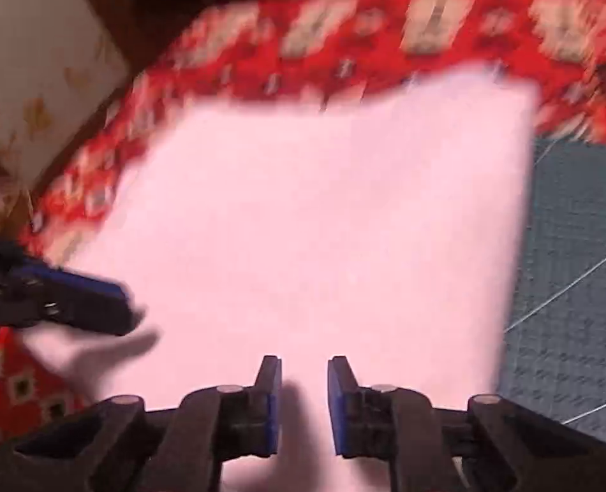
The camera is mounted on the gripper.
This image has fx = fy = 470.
Which object lies further away from the lens, the point at (170, 92) or the point at (232, 210)? Answer: point at (170, 92)
Which object lies further away from the lens, the point at (558, 152) or the point at (373, 51)? Answer: point at (373, 51)
Which object lies further away from the lens, the point at (339, 128) or the point at (228, 414)? Answer: point at (339, 128)
The point at (23, 195) — depth (cm)? Answer: 118.4
how far the point at (228, 414) from the point at (558, 152)
[cm] Answer: 27.1
what's the real distance the point at (339, 128) to the point at (232, 210)
[cm] Answer: 8.3
distance the point at (170, 92) and the point at (23, 195)
[cm] Answer: 96.6
